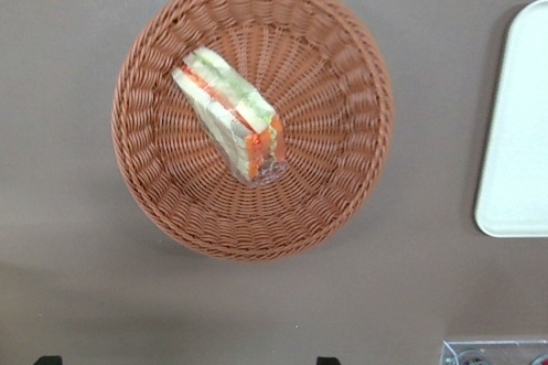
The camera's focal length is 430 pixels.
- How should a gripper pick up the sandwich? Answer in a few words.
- Gently, without squeezing it
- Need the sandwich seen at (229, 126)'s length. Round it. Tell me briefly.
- It's about 0.16 m long.
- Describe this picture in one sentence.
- A wrapped sandwich sits in a round brown wicker basket on a grey-brown surface, with part of a white tray at the right edge.
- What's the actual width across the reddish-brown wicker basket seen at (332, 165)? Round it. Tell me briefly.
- It measures about 0.29 m.
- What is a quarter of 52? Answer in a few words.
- It is 13
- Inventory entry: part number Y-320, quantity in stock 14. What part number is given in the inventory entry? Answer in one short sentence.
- The part number is Y-320.
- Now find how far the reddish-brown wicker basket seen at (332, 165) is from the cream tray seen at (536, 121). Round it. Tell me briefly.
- Best guess: 0.24 m.
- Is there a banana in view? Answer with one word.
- No
